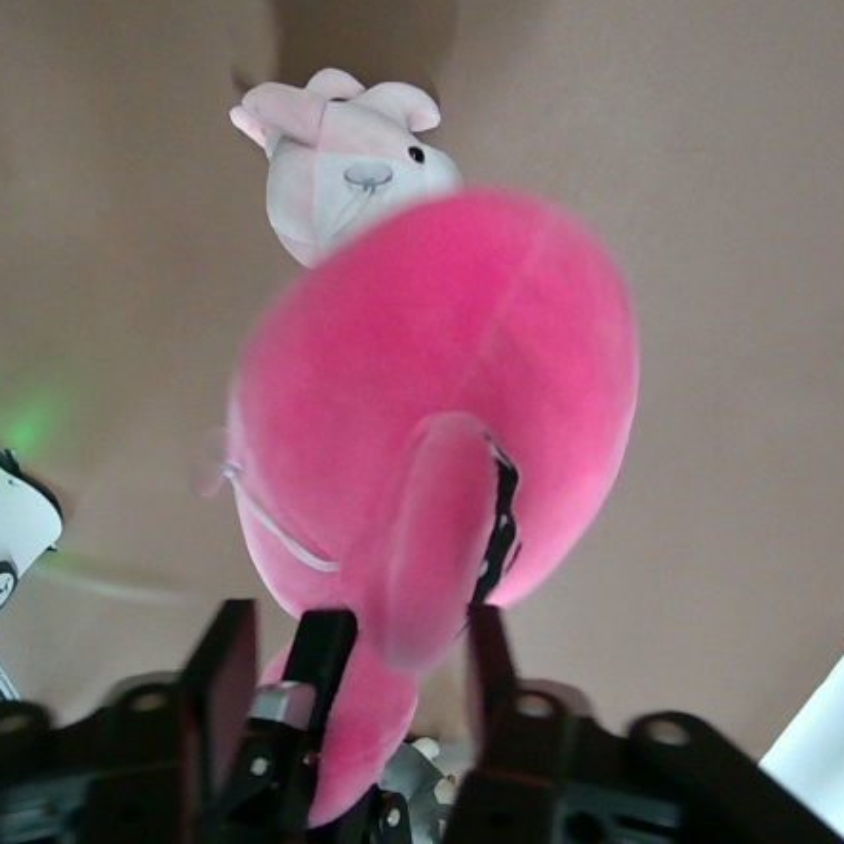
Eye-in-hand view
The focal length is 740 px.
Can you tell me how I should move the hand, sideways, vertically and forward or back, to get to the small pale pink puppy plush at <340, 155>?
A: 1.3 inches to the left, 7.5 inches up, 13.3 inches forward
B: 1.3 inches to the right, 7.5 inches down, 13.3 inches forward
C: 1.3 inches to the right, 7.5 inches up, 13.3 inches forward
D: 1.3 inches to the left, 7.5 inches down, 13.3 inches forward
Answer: A
